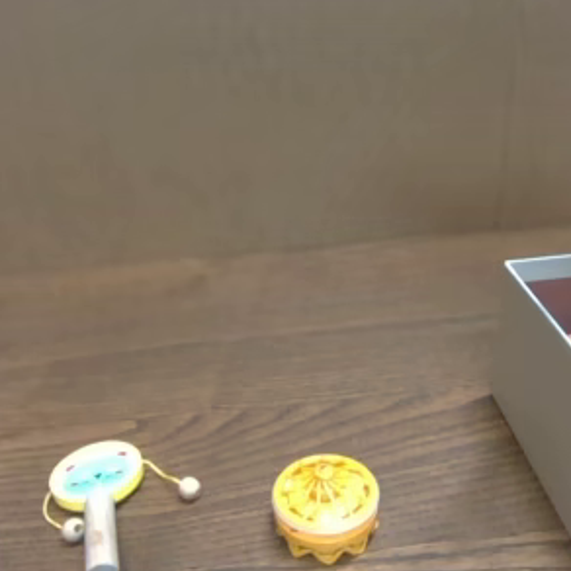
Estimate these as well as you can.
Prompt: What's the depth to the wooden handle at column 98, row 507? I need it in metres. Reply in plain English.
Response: In this image, the depth of the wooden handle at column 98, row 507 is roughly 0.314 metres.

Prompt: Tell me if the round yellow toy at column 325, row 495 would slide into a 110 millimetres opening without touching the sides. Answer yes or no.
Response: yes

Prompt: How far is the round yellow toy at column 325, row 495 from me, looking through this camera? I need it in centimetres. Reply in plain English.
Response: The round yellow toy at column 325, row 495 sits 30.5 centimetres from the camera.

